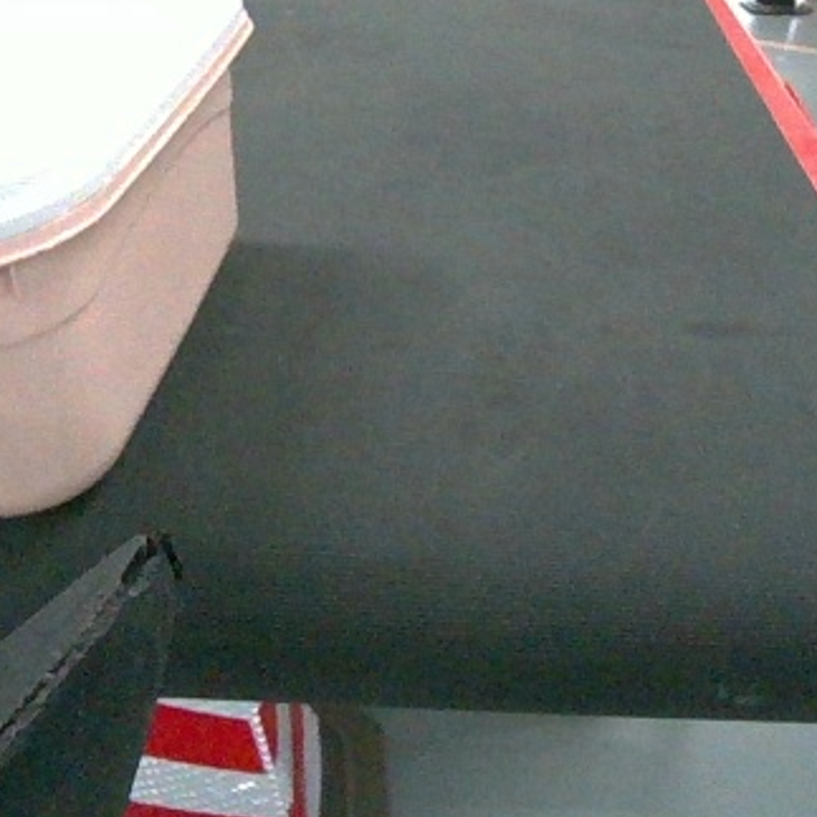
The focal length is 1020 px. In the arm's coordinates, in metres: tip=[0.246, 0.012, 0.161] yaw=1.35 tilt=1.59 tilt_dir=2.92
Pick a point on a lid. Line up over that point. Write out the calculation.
Lid: pixel (79, 49)
Spot straight below the gripper: below the picture
Offset right in the picture: about -0.203 m
Offset up in the picture: about 0.397 m
Picture right, in the arm's axes = (cos(yaw), sin(yaw)) = (cos(1.35), sin(1.35)) = (0.219, 0.976)
Picture up, in the arm's axes = (-sin(yaw), cos(yaw)) = (-0.976, 0.219)
Move = offset right * picture right + offset up * picture up = -0.203 * (0.219, 0.976) + 0.397 * (-0.976, 0.219) = (-0.432, -0.111) m
Target = tip + move = (0.246, 0.012) + (-0.432, -0.111) = (-0.186, -0.099) m
Length of the move = sqrt((-0.432)^2 + (-0.111)^2) = 0.446 m
Lined up to begin with (within 0.02 m)? 0.446 >= 0.02, so no
